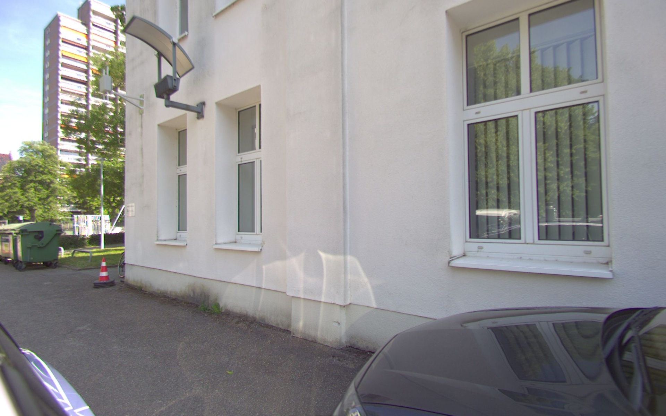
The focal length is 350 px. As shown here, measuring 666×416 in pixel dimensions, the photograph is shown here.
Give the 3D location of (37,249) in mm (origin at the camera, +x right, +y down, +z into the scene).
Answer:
(-8834, 1267, 10518)

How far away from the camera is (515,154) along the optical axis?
11.9 ft

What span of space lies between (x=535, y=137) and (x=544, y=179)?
366mm

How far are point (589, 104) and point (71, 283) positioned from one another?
1032 cm

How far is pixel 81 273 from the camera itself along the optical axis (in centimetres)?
999

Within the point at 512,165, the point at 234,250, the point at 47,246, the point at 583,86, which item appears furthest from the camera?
the point at 47,246

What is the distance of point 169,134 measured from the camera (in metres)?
7.06

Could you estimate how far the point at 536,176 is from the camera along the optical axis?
3.03 metres

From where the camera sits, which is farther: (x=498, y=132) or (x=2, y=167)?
(x=2, y=167)

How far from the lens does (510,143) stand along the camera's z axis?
365 centimetres

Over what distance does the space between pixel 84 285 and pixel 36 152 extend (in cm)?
5312

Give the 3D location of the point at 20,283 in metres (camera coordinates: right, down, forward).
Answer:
(-7.37, 1.79, 8.30)

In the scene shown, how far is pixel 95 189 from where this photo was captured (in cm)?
2097

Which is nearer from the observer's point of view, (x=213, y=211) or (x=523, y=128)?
(x=523, y=128)

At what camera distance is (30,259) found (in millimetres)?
10413

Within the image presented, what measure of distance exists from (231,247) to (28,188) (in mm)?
55669

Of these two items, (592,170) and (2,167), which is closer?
(592,170)

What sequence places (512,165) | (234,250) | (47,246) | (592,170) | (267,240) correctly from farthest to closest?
(47,246) > (234,250) > (267,240) > (512,165) > (592,170)

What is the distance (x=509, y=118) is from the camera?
3.32 m

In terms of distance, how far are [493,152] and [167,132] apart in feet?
19.9

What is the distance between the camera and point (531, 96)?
3.11 metres

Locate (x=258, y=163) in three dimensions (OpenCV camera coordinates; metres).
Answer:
(-1.08, -0.65, 5.41)

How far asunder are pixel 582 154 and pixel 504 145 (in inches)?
27.3
